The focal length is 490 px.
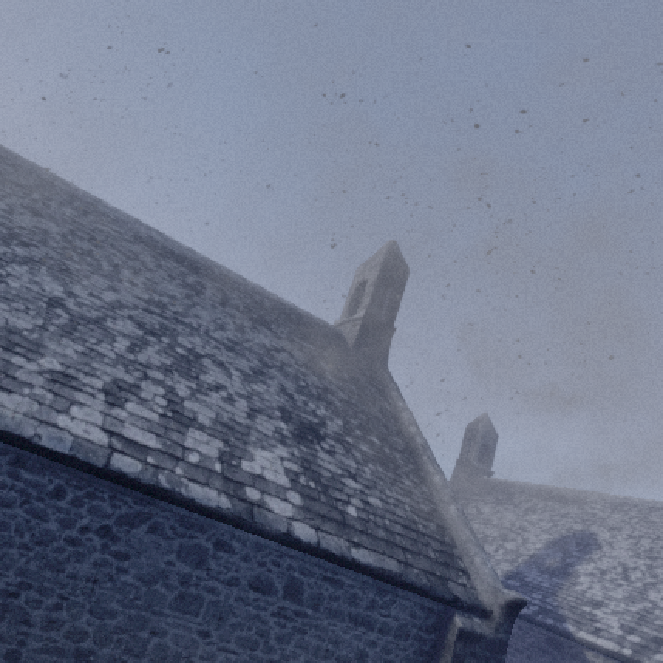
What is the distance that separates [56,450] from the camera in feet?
20.4

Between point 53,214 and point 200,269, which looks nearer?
point 53,214

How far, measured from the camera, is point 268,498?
8.09m

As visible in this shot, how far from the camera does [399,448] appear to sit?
489 inches

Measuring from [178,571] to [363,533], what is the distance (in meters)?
3.40

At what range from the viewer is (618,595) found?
58.9 ft

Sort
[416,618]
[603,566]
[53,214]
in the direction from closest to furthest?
1. [416,618]
2. [53,214]
3. [603,566]

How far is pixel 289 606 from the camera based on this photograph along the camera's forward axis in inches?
305

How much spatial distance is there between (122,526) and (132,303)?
492 cm

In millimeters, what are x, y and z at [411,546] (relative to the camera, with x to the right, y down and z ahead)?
(1452, 4043, 9572)

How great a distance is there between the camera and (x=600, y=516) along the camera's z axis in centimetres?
2329

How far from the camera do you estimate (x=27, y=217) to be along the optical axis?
33.8ft

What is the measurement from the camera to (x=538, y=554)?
71.0 ft

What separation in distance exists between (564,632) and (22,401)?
18.0 meters

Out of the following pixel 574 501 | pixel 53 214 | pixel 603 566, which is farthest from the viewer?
pixel 574 501

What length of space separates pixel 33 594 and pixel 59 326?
4125 mm

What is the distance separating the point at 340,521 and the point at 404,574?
1359 millimetres

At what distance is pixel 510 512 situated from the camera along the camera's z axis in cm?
2583

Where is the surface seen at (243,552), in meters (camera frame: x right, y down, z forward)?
(-1.38, 3.38, 7.50)

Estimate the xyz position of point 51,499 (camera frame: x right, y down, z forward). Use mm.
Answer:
(-3748, 2256, 6277)

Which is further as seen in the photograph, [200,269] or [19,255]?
[200,269]

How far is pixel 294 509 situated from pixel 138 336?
438 cm

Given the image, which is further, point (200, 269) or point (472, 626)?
point (200, 269)
